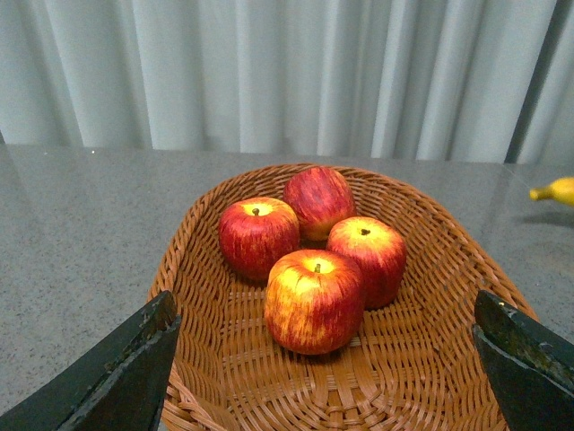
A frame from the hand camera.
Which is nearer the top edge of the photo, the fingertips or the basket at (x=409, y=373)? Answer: The fingertips are nearer the top of the photo than the basket at (x=409, y=373).
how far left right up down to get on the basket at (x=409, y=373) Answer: Move 75 mm to the right and 142 mm down.
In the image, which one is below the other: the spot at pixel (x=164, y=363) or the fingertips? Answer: In the image, the spot at pixel (x=164, y=363) is below the fingertips.
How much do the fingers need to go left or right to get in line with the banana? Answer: About 308 mm to the right.
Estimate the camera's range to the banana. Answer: Roughly 412 mm.
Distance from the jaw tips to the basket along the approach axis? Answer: Around 81 mm forward.
